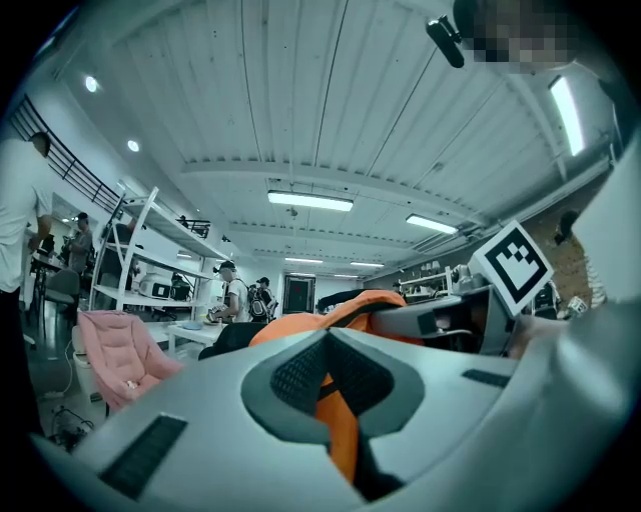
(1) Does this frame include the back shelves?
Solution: yes
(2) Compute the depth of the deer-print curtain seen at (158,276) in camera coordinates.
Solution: No deer-print curtain in view, so I can't say.
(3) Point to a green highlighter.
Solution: I don't see the green highlighter anywhere in the frame.
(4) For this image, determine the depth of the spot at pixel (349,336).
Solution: 0.09 m
